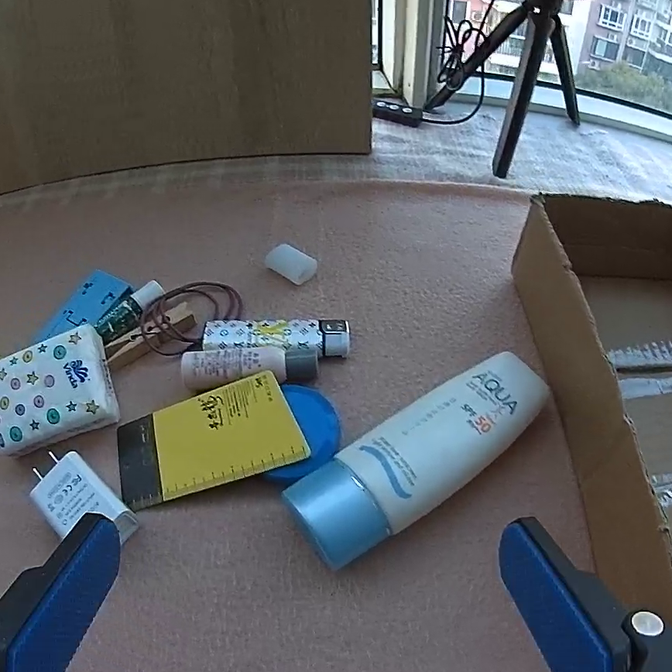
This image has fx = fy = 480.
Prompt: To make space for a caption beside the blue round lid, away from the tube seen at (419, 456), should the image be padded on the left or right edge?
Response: left

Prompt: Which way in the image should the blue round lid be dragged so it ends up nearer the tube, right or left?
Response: right

